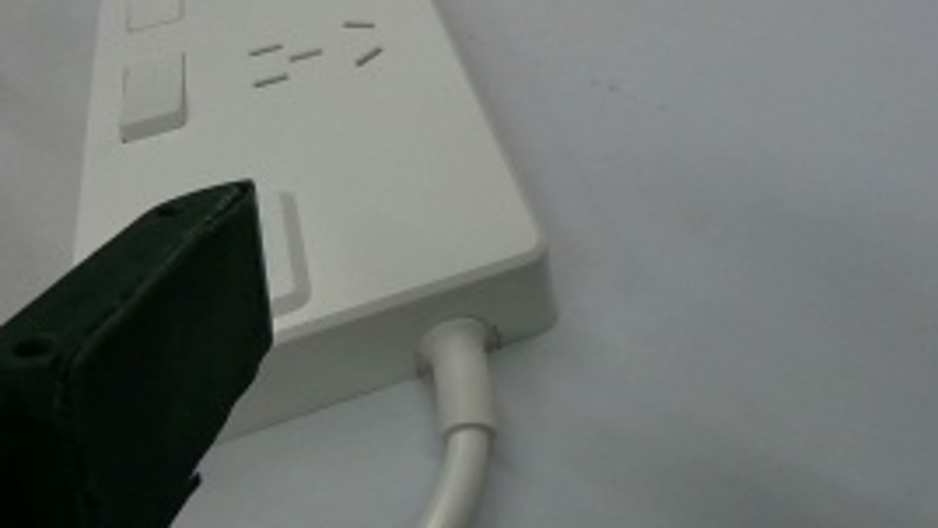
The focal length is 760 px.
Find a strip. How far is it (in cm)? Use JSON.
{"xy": [306, 71], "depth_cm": 17.9}
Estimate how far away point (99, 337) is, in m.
0.063
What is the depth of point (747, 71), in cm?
20.5
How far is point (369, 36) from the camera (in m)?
0.187
